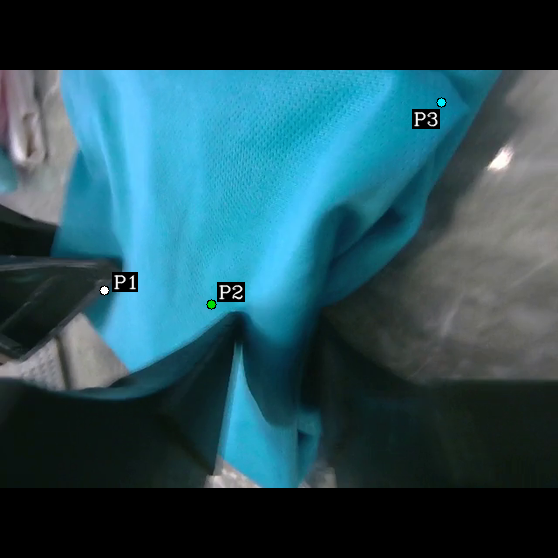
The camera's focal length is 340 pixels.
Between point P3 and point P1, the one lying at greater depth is point P1.
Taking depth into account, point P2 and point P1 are 105 mm apart.
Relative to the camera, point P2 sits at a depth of 149 mm.
